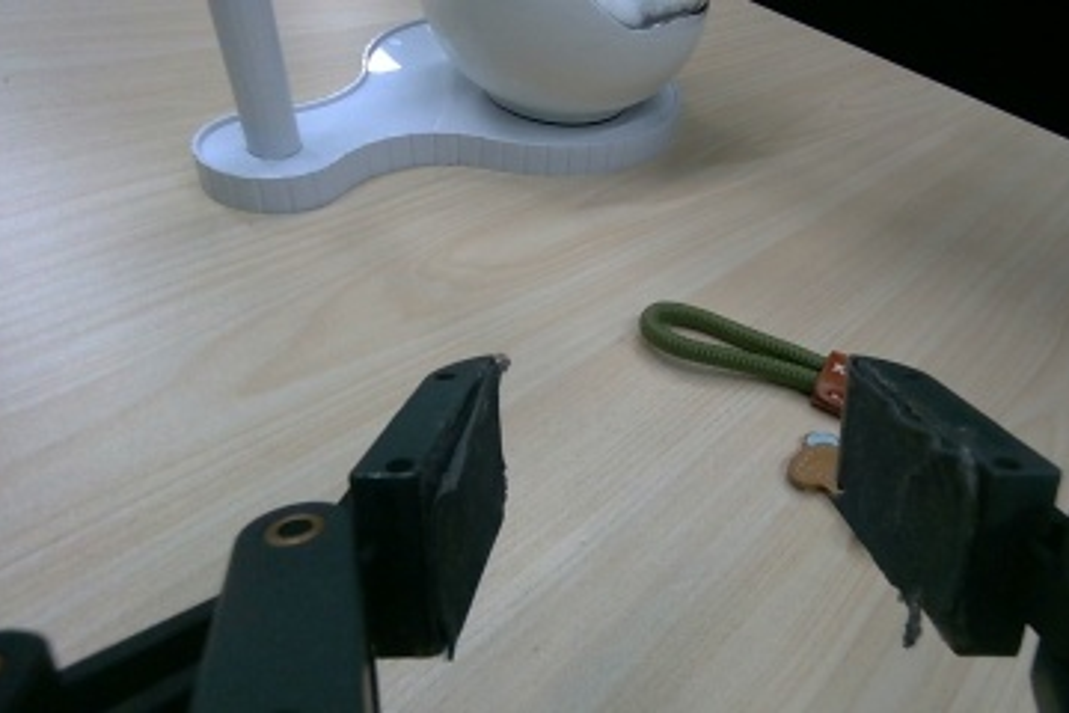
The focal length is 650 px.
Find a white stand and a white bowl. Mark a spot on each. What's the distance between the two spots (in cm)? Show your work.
White stand: pixel (280, 155), depth ≈ 25.2 cm
White bowl: pixel (562, 63), depth ≈ 26.5 cm
Difference across the image ≈ 11.8 cm
Depth difference = 26.5 − 25.2 = 1.3 cm
Straight-line distance = √(difference across the image² + depth difference²) = √(11.8² + 1.3²) = 11.9 cm
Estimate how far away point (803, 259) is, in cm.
28.6
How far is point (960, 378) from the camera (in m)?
0.25
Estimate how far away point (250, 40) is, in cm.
22.2
